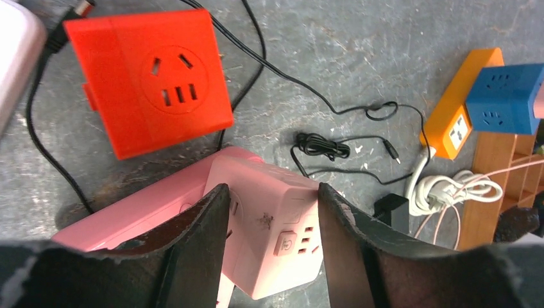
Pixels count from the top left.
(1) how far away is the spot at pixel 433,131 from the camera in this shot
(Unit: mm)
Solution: Around 341 millimetres.
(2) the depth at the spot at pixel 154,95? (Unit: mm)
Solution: 124 millimetres.
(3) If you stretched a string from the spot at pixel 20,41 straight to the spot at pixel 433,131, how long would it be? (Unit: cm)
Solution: 37.8 centimetres
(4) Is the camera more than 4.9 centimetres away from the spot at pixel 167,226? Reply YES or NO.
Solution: YES.
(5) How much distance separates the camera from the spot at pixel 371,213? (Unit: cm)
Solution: Looks like 33.3 centimetres.
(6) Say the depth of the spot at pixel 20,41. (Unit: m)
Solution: 0.119 metres or so.
